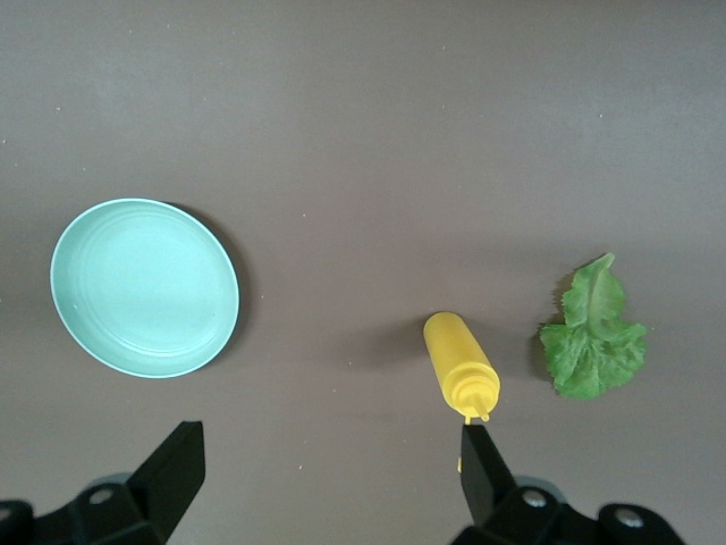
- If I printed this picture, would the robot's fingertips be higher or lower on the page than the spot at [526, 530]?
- higher
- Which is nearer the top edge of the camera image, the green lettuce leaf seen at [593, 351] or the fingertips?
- the green lettuce leaf seen at [593, 351]
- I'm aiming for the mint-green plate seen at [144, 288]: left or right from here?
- left
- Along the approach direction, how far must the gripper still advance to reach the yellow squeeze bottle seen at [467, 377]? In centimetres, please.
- 18.4 centimetres
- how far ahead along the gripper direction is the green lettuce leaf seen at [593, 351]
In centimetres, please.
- 32.0 centimetres
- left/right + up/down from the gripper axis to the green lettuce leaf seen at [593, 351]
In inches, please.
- 10.7 inches to the right; 2.6 inches down
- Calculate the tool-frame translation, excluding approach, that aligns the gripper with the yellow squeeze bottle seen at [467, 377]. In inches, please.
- 3.7 inches to the right; 1.8 inches down
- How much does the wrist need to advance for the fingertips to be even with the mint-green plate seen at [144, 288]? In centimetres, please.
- 32.2 centimetres
